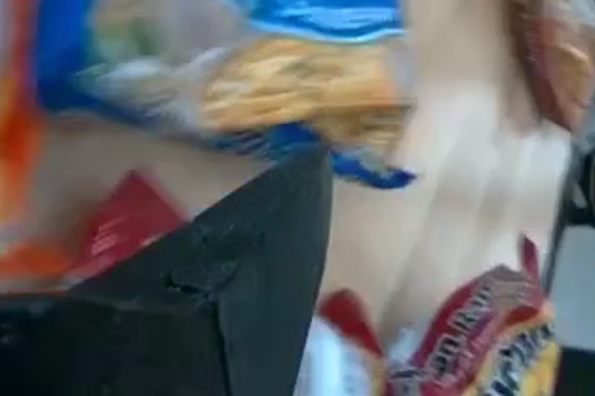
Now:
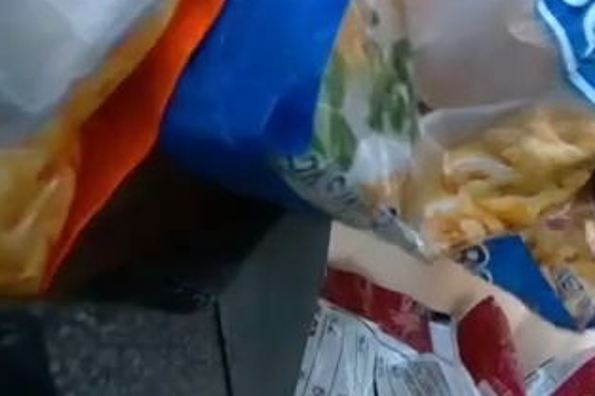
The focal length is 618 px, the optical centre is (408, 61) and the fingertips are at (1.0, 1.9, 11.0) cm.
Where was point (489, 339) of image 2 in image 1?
[355, 323]
